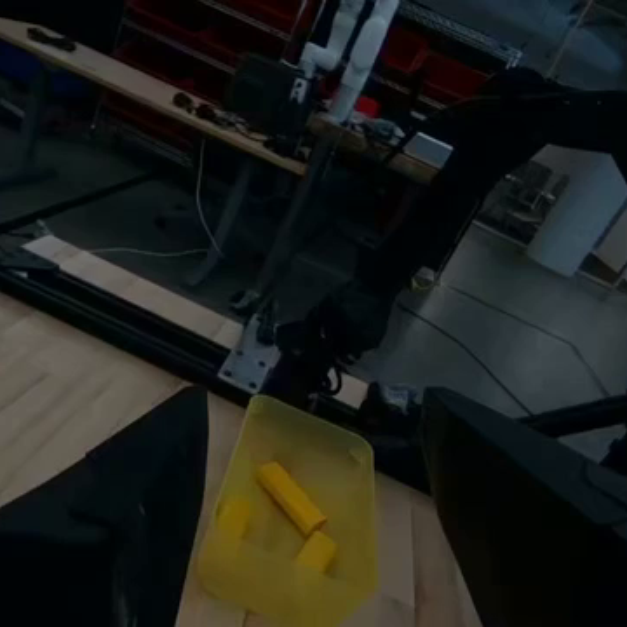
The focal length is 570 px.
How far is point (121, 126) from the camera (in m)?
3.809
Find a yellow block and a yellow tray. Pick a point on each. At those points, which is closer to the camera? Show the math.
Yellow block: at (272, 476), depth ≈ 52.1 cm
Yellow tray: at (249, 573), depth ≈ 40.0 cm
Compare the depths: 40.0 < 52.1
Answer: yellow tray
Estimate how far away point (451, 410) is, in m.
0.093
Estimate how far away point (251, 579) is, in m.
0.402
